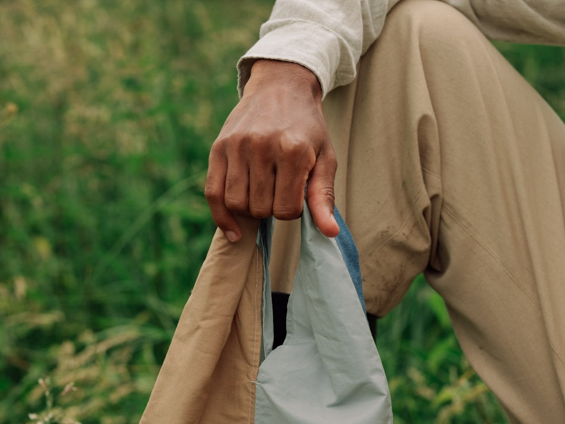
What does the shirt cuff at (295, 51) measure across in metres? Reply in plain English.
Something like 0.09 m.
For this image, determine the depth of the shirt cuff at (295, 51). Measure in metres. Reply in plain English.
Estimated at 1.24 m.
